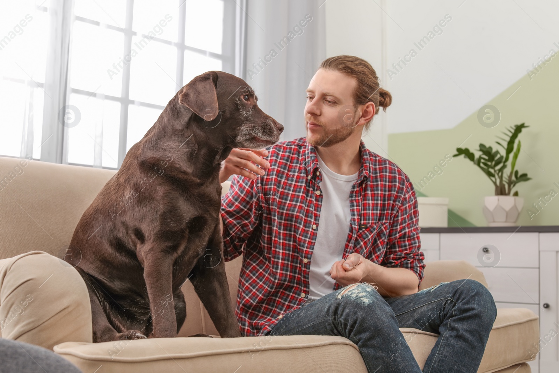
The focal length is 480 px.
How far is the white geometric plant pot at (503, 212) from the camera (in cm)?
294.3
